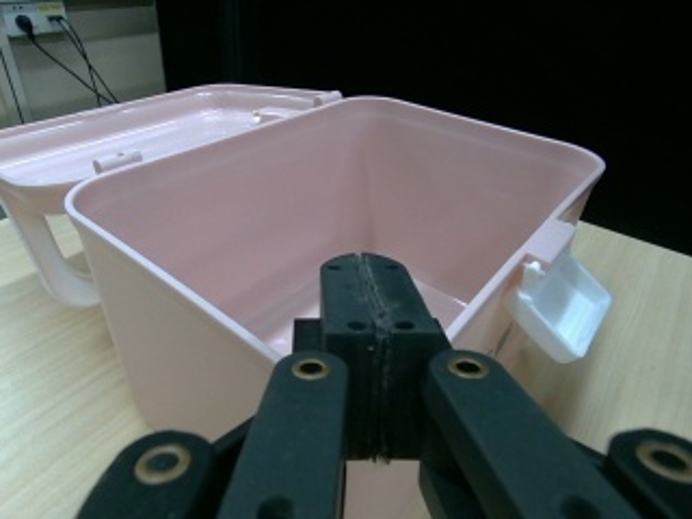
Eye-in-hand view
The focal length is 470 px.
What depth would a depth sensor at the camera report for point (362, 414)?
81 mm
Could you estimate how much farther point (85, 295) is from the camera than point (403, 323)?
173 mm
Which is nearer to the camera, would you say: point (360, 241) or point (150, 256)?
point (150, 256)
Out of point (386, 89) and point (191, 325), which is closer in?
point (191, 325)
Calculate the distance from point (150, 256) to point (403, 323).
172 mm
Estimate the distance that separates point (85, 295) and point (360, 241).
200 mm
